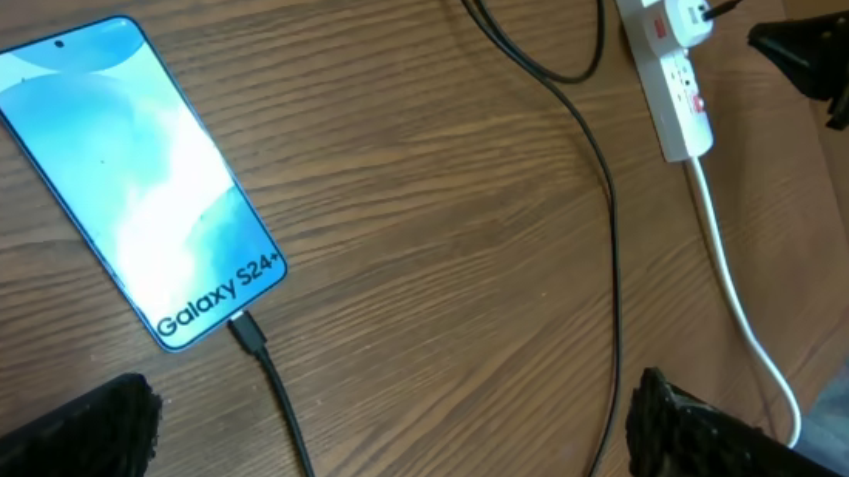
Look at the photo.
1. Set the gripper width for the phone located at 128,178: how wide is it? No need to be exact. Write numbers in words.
seventy-six millimetres
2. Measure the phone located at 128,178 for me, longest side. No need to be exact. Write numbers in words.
one hundred fifty-seven millimetres
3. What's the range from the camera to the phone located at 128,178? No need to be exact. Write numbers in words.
two hundred forty-three millimetres
